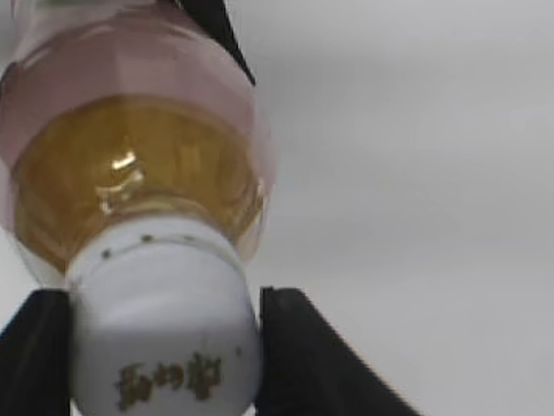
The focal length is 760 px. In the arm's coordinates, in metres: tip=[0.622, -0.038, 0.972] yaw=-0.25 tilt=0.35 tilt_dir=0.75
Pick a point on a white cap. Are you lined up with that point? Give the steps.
White cap: at (164, 359)
Where the gripper would land: (167, 342)
Offset right in the picture ≈ -0.004 m
Offset up in the picture ≈ 0.004 m
Picture right, in the arm's axes = (cos(yaw), sin(yaw)) = (cos(-0.25), sin(-0.25)) = (0.969, -0.247)
Picture up, in the arm's axes = (-sin(yaw), cos(yaw)) = (0.247, 0.969)
Move = offset right * picture right + offset up * picture up = -0.004 * (0.969, -0.247) + 0.004 * (0.247, 0.969) = (-0.003, 0.005) m
Target = tip + move = (0.622, -0.038) + (-0.003, 0.005) = (0.619, -0.033) m
Length of the move = sqrt((-0.003)^2 + 0.005^2) = 0.006 m
Lined up (within 0.02 m)? 0.006 < 0.02, so yes
